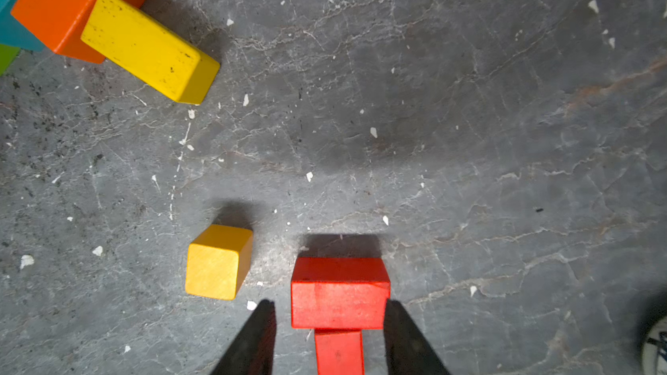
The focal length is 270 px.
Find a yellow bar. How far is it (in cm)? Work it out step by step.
Pixel: (147, 46)
Endpoints: (133, 74), (164, 26)
Apparent size = √((164 − 133)² + (74 − 26)²) = 57 px
Real size ≈ 2.9 cm
Distance from the camera = focal length × real size ÷ apparent size = 270 × 2.9 ÷ 57 = 13.7 cm
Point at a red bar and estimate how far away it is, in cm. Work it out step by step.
Pixel: (338, 362)
Endpoints: (317, 365), (363, 362)
Apparent size = √((363 − 317)² + (365 − 362)²) = 46 px
Real size ≈ 2.9 cm
Distance from the camera = focal length × real size ÷ apparent size = 270 × 2.9 ÷ 46 = 17.0 cm
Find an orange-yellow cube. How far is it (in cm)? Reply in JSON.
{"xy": [218, 261], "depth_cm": 15.5}
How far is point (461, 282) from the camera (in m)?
0.19
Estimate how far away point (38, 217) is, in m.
0.18
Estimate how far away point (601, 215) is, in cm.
18.3
